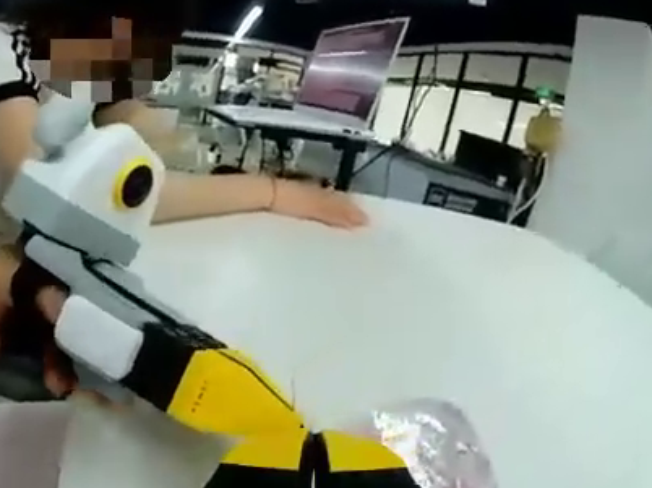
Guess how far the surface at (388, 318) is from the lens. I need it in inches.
about 11.2 inches
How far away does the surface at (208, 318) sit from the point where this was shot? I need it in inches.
about 8.9 inches
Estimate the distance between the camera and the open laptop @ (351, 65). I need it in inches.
about 26.0 inches
